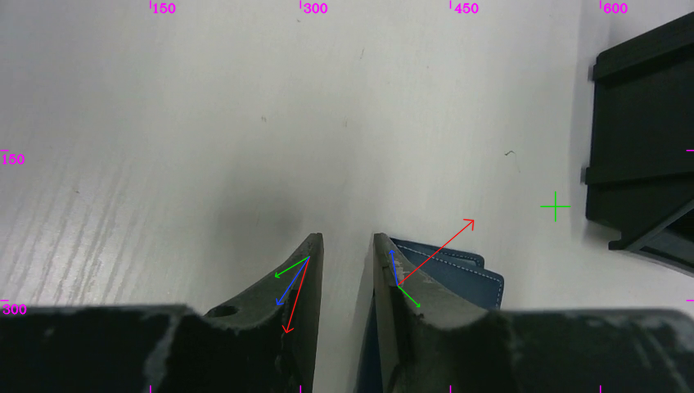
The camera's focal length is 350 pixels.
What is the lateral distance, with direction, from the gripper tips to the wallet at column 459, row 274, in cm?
6.5 cm to the right, more or less.
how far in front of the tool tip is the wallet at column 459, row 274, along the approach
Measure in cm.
1.6 cm from the fingertips.
